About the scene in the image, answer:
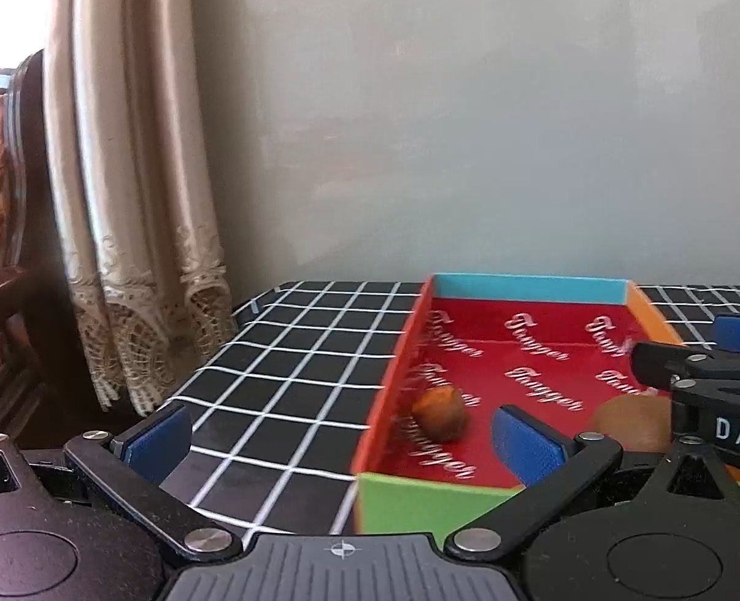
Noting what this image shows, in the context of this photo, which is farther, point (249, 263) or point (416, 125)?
point (249, 263)

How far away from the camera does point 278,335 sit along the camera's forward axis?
16.64 inches

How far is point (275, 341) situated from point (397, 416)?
0.19 meters

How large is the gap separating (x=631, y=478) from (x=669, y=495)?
1.6 cm

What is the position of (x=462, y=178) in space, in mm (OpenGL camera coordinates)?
(114, 148, -536)

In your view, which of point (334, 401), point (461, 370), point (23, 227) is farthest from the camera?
point (23, 227)

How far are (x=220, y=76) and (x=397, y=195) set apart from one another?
29.6 centimetres

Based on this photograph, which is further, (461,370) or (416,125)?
(416,125)

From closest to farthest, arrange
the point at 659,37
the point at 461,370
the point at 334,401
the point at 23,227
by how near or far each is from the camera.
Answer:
the point at 334,401 → the point at 461,370 → the point at 659,37 → the point at 23,227

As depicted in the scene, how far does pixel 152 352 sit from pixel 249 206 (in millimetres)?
238

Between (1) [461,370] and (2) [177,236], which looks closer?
(1) [461,370]

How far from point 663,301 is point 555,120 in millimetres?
245

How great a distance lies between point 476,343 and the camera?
14.94 inches

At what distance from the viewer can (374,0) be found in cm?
48.0

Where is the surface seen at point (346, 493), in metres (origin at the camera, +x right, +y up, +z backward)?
(-0.011, -0.103, -0.228)

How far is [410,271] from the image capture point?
23.26 inches

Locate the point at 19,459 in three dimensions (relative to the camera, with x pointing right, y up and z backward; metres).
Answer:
(-0.070, -0.033, -0.068)

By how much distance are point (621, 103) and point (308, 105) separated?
1.294ft

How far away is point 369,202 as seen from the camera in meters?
0.57

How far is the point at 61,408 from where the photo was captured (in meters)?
0.56

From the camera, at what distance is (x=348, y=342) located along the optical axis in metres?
0.40

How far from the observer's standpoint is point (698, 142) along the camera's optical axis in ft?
1.46

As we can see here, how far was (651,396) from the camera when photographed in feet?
0.68
